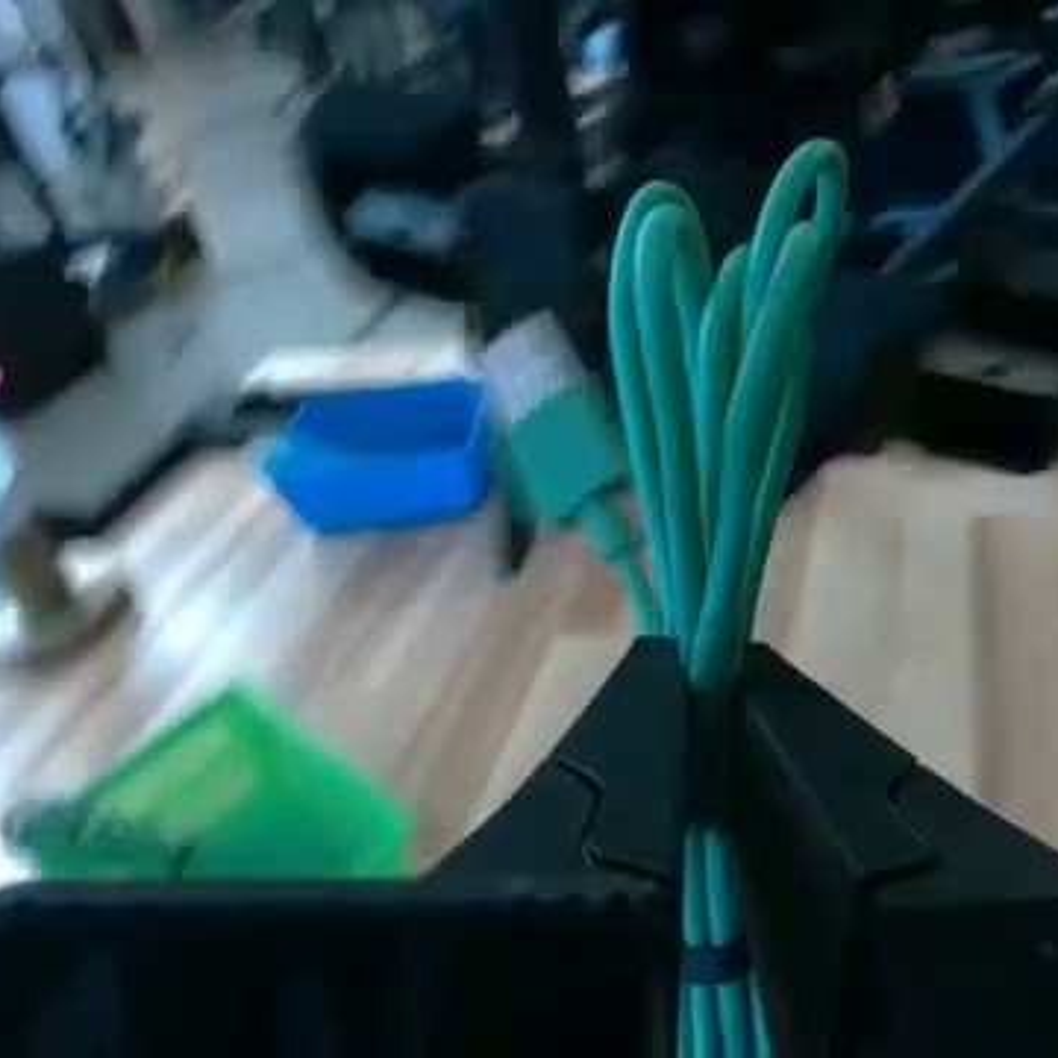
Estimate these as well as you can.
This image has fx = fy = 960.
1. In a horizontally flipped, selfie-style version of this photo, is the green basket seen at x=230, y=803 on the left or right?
Right
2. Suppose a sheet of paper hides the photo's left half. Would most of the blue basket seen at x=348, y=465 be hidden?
Yes
